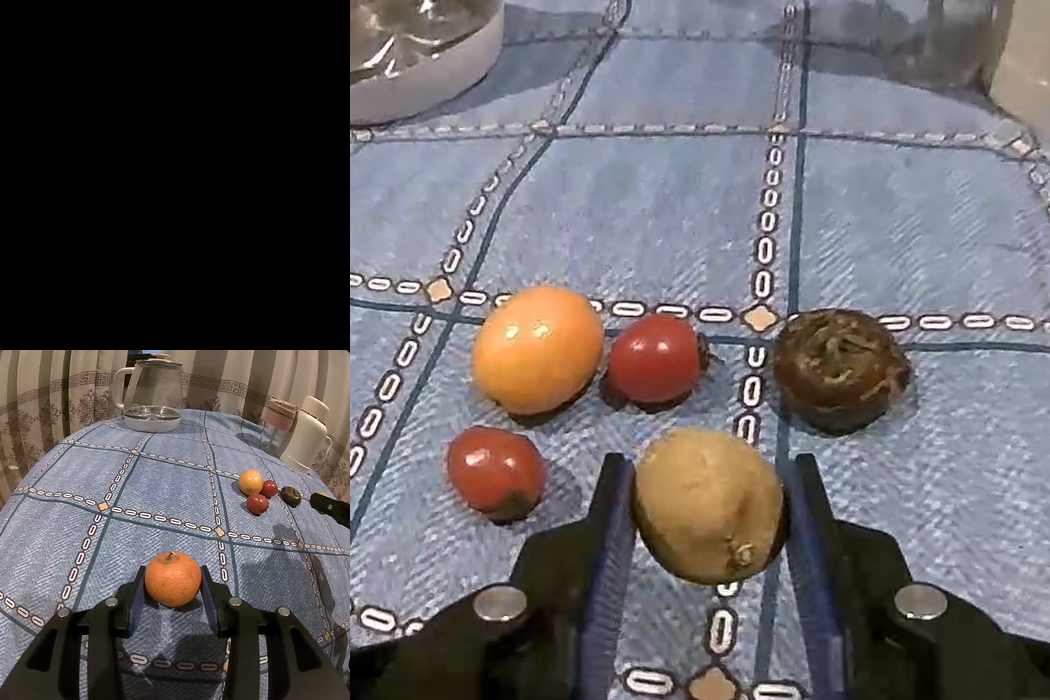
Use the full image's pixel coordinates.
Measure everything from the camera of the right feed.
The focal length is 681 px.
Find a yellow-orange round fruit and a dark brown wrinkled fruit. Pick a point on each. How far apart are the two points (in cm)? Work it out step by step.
Yellow-orange round fruit: at (538, 348), depth ≈ 20.0 cm
Dark brown wrinkled fruit: at (841, 370), depth ≈ 19.7 cm
Offset across the image ≈ 9.0 cm
Depth offset = 20.0 - 19.7 = 0.3 cm
Total distance = √(offset across the image² + depth offset²) = √(9.0² + 0.3²) = 9.0 cm
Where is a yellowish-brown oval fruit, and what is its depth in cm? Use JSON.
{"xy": [709, 506], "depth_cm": 10.5}
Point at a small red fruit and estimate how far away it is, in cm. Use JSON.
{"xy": [493, 473], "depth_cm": 17.6}
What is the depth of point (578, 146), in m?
0.327
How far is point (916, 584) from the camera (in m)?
0.080
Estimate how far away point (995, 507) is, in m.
0.179
